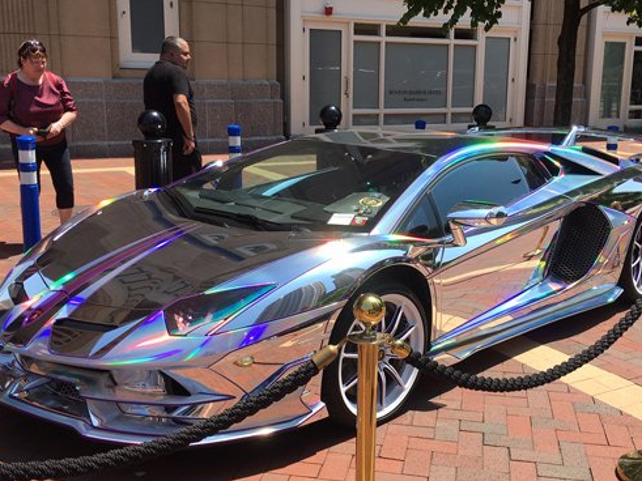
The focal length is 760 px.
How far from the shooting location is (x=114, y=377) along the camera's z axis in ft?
9.61

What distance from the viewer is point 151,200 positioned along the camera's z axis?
4415 millimetres

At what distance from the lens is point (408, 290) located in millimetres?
3530

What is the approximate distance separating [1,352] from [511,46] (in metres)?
16.1

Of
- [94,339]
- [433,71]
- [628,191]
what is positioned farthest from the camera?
[433,71]

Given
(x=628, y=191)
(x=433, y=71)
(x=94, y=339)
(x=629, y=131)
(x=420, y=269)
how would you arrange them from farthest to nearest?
(x=629, y=131), (x=433, y=71), (x=628, y=191), (x=420, y=269), (x=94, y=339)

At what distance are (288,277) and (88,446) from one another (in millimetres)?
1109

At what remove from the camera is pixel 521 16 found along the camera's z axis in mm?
17232

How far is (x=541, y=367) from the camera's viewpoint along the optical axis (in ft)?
13.9

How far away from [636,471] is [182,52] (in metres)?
4.89

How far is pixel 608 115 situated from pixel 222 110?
35.8 feet

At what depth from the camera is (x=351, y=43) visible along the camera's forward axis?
15541 millimetres

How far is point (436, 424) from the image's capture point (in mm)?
3593

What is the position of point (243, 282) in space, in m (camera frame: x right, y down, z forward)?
(-0.32, 0.18, 3.15)

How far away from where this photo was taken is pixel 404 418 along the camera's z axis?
143 inches

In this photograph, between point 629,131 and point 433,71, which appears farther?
point 629,131

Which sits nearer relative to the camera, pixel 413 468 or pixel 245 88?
pixel 413 468

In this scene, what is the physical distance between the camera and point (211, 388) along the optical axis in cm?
294

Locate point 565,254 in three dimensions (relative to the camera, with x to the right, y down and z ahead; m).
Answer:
(1.50, 0.08, 4.61)

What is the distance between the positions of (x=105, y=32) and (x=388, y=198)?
10.1 m

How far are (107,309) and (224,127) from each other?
11.1 meters

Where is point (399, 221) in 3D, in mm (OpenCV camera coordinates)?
(383, -93, 3701)

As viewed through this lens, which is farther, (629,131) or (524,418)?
(629,131)
